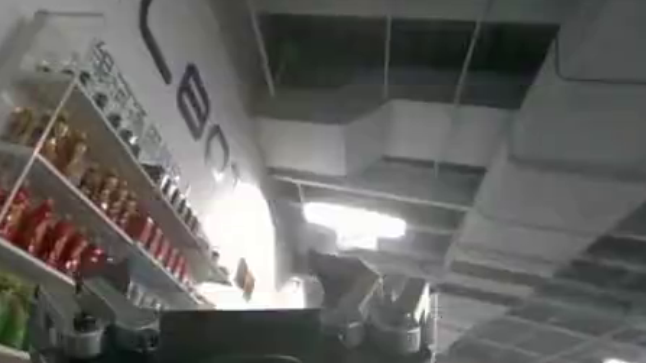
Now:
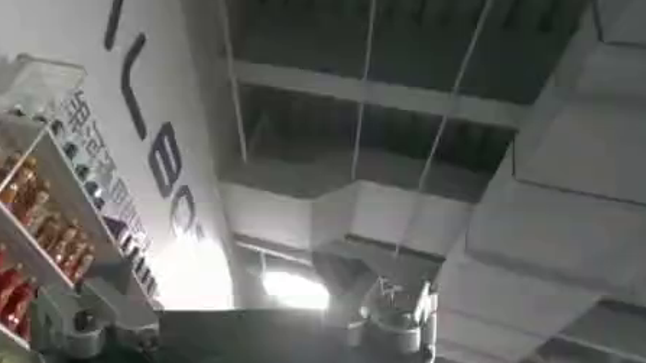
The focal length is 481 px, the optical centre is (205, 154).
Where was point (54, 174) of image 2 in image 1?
[88, 125]
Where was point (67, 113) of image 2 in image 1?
[92, 64]
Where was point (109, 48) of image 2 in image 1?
out of view
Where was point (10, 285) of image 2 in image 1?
[63, 235]
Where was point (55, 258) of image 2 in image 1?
[101, 206]
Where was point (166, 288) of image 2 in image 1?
[209, 227]
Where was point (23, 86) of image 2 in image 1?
[46, 41]
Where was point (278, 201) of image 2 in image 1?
[310, 131]
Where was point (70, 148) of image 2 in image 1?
[99, 98]
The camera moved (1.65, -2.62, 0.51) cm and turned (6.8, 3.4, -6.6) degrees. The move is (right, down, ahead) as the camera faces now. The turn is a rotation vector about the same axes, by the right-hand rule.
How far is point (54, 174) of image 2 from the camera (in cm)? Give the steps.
Match in image 1: (88, 125)
Lens distortion: small
Without the rotation = (88, 125) rotated by (-6.8, -3.4, 6.6) degrees = (58, 167)
Disparity in y = 167 - 174 = -7 px, too small to triangulate
Estimated depth: about 181.7 cm
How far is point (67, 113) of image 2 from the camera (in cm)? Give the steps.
Match in image 1: (92, 64)
Lens distortion: small
Without the rotation = (92, 64) rotated by (-6.8, -3.4, 6.6) degrees = (71, 107)
Disparity in y = 107 - 113 = -6 px, too small to triangulate
Estimated depth: about 219.7 cm
